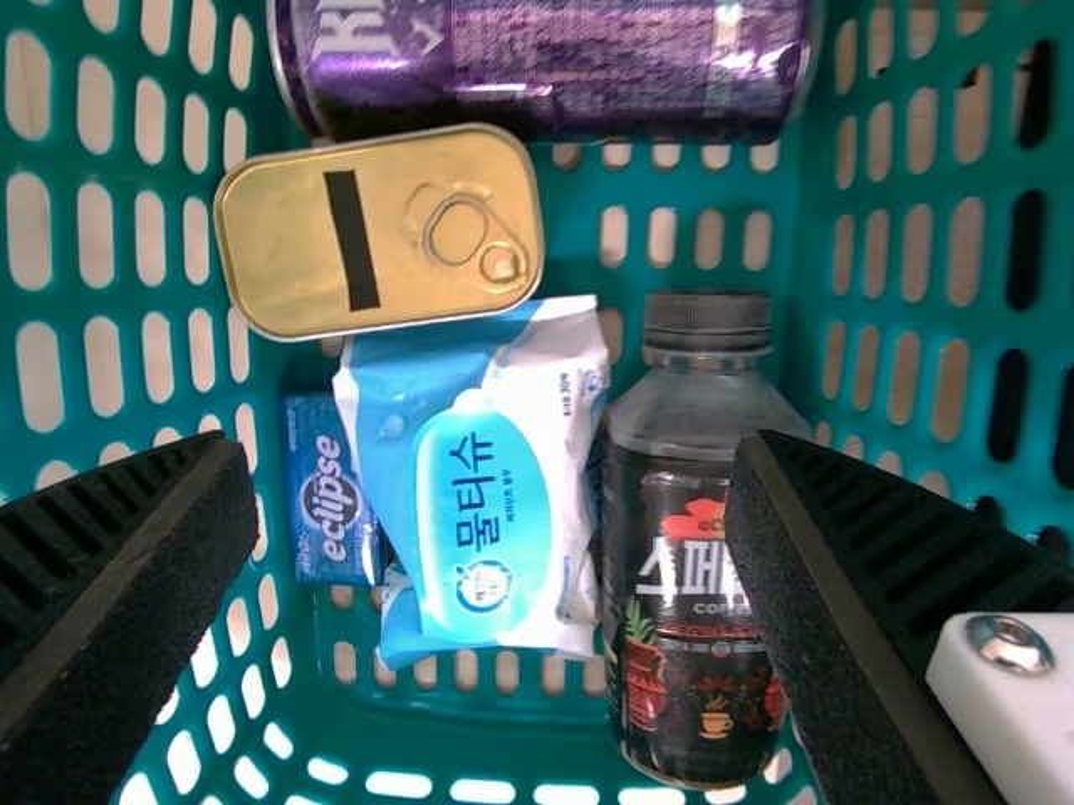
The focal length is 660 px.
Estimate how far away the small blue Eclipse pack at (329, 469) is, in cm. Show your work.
True size ≈ 7.5 cm
Edge pixels: (323, 395), (339, 584)
Size in pixels = √((339 − 323)² + (584 − 395)²) = 190 px
Distance = focal length × true size / size in pixels = 660 × 7.5 / 190 = 26.1 cm
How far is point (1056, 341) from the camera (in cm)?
13.2
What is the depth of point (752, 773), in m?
0.22
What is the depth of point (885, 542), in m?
0.08
